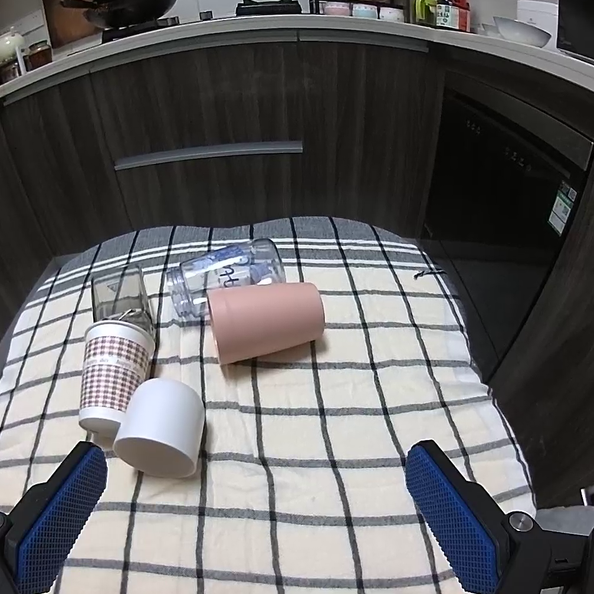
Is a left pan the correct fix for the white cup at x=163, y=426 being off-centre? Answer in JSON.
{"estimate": "yes"}
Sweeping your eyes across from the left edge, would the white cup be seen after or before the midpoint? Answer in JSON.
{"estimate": "before"}
